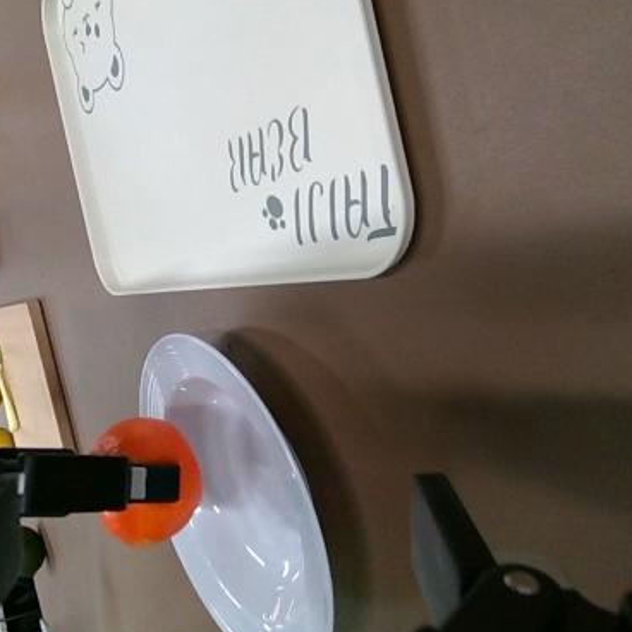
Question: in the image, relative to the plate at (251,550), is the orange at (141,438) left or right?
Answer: Left

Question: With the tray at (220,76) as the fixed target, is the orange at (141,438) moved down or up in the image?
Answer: Up

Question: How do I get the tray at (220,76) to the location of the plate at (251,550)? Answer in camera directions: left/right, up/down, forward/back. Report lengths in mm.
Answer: Right: 16 mm, then down: 301 mm, then forward: 66 mm

